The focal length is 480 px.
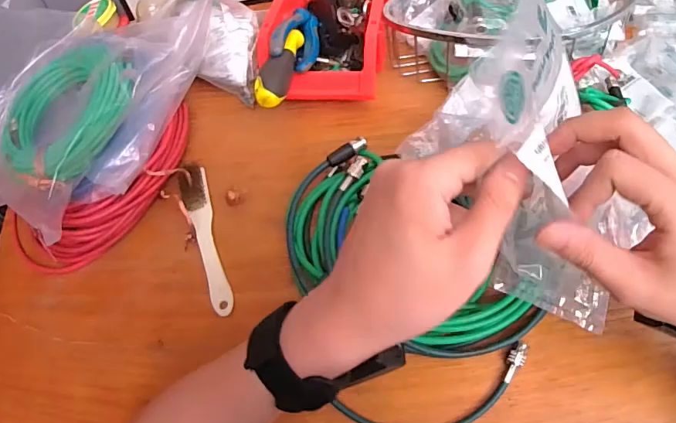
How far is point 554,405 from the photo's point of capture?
326mm

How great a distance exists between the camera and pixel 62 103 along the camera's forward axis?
42.4 centimetres

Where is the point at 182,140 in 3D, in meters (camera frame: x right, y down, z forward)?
(-0.170, -0.073, 0.494)

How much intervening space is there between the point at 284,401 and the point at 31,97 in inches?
17.09

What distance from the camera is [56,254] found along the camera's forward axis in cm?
45.0

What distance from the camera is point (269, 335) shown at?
24.5 cm

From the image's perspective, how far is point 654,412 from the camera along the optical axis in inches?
12.16

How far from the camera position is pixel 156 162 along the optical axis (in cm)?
45.1

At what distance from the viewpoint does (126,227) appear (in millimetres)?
460

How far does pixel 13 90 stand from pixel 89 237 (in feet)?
0.689

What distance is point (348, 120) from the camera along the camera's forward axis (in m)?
0.491

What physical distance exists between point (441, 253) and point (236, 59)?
39.1 centimetres

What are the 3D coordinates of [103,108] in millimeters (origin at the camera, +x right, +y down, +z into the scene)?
(-227, -90, 405)

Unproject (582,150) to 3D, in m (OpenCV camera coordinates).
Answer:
(0.133, -0.032, 0.234)

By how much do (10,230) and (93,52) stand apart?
0.263 meters

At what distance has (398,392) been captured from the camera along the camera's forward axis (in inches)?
13.95
